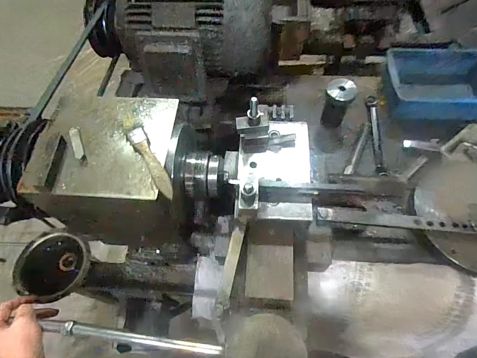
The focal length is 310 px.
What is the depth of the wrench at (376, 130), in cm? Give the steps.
Edges: (370, 95), (381, 175)
Real size across the line of sight ~ 19.3 cm
Size in pixels = sqrt((381 - 370)**2 + (175 - 95)**2) = 81 px
Depth = focal length * real size / size in pixels = 310 * 19.3 / 81 = 73.9 cm
